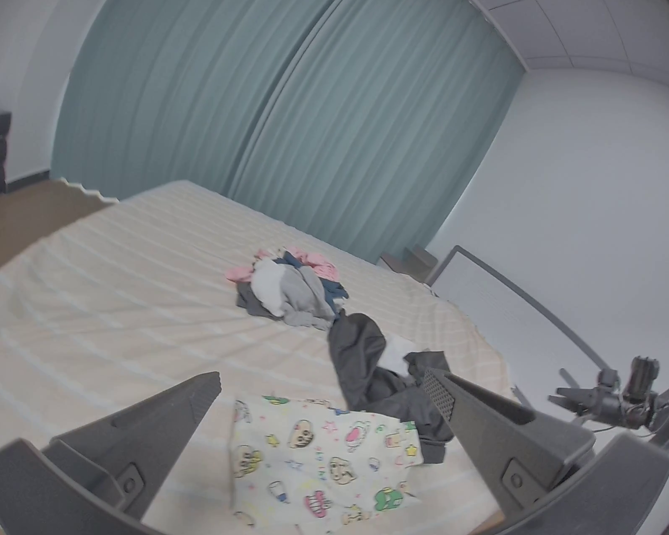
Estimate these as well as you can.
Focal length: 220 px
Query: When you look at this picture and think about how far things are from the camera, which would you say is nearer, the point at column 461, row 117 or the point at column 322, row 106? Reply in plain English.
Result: Pretty sure it's the point at column 322, row 106.
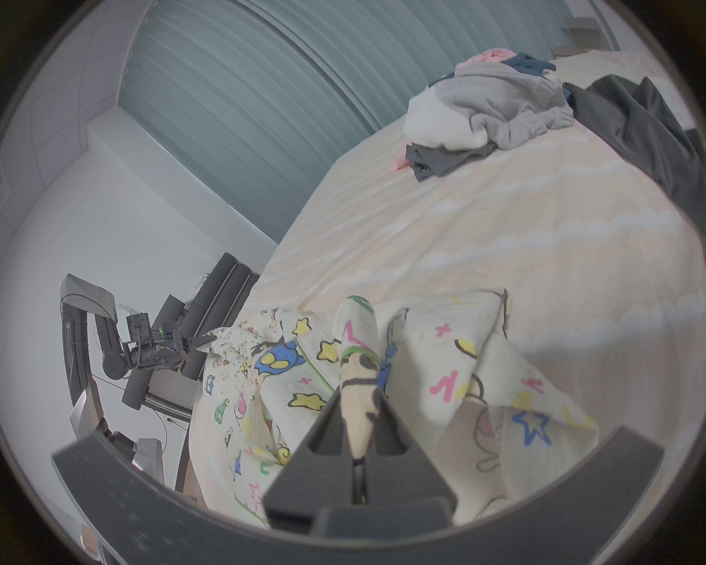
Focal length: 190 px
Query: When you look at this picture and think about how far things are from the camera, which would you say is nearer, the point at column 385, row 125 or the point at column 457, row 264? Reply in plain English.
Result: Pretty sure it's the point at column 457, row 264.
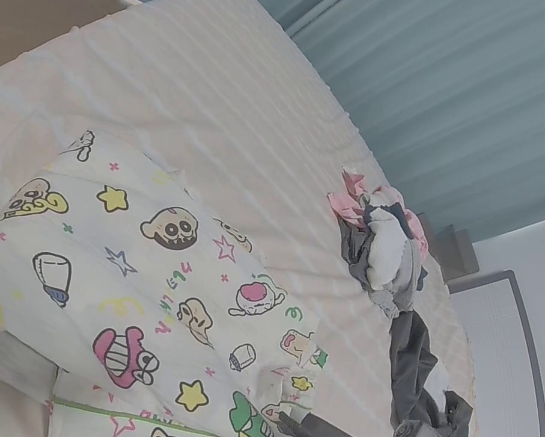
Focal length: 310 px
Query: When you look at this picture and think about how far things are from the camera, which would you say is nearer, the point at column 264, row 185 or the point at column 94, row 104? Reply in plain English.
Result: Pretty sure it's the point at column 94, row 104.
